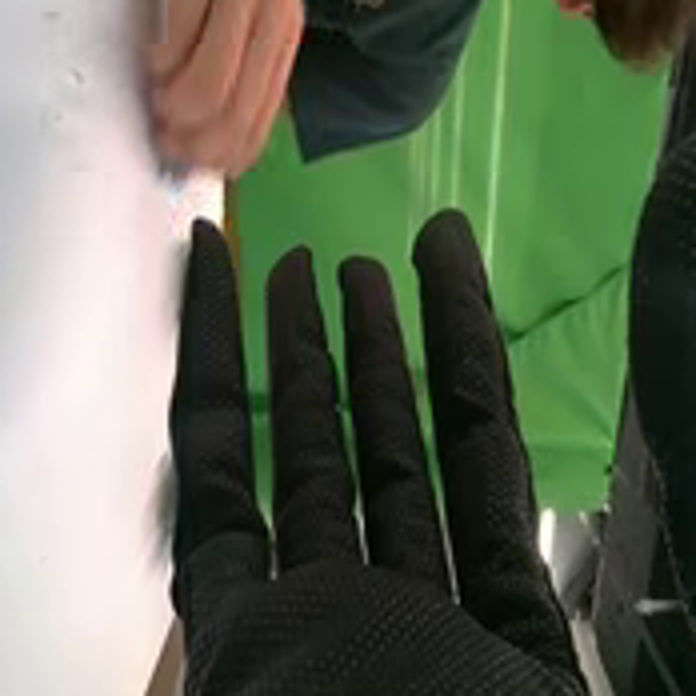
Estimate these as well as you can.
From the viewpoint of this photo, the surface at (550, 482) is 1.51 metres away.
From the viewpoint of this photo, the surface at (626, 586) is 2.94 metres away.
From the viewpoint of this photo, the surface at (146, 2) is 0.28 metres away.
From the viewpoint of this photo, the surface at (550, 50) is 1.31 metres away.
From the viewpoint of this photo, the surface at (586, 510) is 1.54 metres away.
From the viewpoint of this photo, the surface at (558, 558) is 3.53 metres away.
Seen from the camera, the surface at (110, 694) lies at a depth of 0.26 metres.
Taking depth into account, the surface at (550, 50) and the surface at (586, 510) are 0.87 metres apart.
